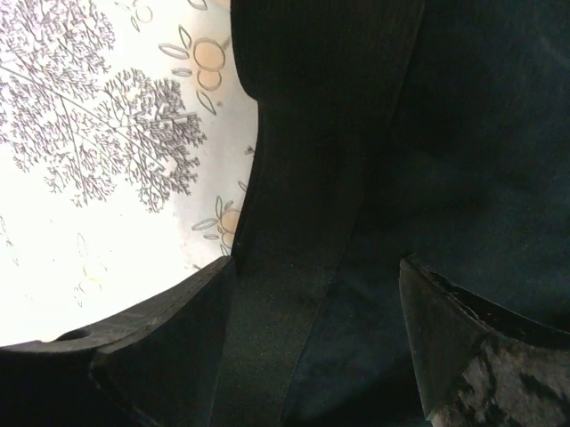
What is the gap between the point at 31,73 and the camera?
14.1 centimetres

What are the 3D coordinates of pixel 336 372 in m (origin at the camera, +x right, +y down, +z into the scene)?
(0.023, 0.070, 0.168)

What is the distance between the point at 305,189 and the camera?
14.5 centimetres

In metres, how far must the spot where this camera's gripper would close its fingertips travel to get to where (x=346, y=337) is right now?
0.04

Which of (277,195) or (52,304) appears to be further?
(52,304)

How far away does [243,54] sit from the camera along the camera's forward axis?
0.13 metres

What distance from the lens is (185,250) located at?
15.6 cm

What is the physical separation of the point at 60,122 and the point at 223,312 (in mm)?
90

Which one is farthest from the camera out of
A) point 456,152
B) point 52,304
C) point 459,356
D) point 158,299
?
point 52,304

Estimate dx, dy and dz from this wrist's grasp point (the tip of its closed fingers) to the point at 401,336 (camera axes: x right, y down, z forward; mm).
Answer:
(37, 33, 11)

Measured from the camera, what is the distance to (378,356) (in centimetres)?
16.3

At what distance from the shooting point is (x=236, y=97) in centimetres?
13.8

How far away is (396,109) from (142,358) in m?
0.11

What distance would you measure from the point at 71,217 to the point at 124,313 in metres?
0.08

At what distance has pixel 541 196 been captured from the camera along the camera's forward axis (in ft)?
0.45

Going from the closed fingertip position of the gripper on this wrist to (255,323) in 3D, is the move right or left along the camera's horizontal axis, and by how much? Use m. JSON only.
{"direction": "left", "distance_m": 0.025}

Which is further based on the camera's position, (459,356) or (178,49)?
(178,49)

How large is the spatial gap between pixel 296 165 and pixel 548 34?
0.10 metres

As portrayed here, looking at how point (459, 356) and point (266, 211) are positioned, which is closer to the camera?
point (459, 356)

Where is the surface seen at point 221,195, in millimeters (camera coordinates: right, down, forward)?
(-24, -7, 149)

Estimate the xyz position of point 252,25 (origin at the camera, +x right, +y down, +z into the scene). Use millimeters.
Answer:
(-10, -62, 130)

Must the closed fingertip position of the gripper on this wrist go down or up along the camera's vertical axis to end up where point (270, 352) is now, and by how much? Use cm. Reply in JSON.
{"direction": "down", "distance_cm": 4.1}

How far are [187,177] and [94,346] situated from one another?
0.09 metres

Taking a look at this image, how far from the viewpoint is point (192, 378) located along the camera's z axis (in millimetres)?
101

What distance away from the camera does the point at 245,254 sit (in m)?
0.15

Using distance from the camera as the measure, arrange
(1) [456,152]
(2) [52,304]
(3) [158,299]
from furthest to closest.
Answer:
1. (2) [52,304]
2. (1) [456,152]
3. (3) [158,299]
